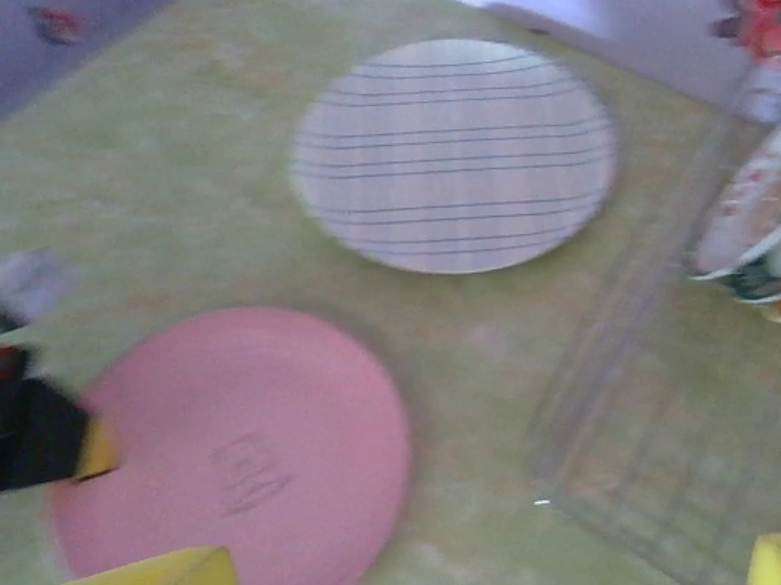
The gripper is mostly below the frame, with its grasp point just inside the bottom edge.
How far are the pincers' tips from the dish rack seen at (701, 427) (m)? 0.335m.
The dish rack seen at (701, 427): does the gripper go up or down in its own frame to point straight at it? Down.
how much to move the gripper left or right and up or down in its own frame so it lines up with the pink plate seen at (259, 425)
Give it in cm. Left 14.7cm, down 14.5cm.
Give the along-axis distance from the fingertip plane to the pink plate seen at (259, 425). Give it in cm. 26.0cm.
